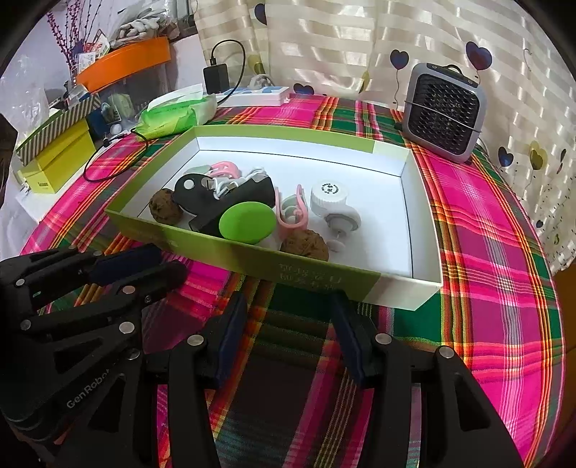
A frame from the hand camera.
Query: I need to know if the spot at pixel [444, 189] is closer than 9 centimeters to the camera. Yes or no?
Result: No
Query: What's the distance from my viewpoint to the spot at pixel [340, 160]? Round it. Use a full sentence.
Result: The estimated depth of the spot at pixel [340, 160] from the camera is 21 centimeters.
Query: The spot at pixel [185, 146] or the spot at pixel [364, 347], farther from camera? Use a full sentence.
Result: Between the spot at pixel [185, 146] and the spot at pixel [364, 347], the object deeper in the scene is the spot at pixel [185, 146].
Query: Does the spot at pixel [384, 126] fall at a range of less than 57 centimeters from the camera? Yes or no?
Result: Yes
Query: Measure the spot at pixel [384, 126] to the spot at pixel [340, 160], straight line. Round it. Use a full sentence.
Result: The direct distance between the spot at pixel [384, 126] and the spot at pixel [340, 160] works out to 19 centimeters.
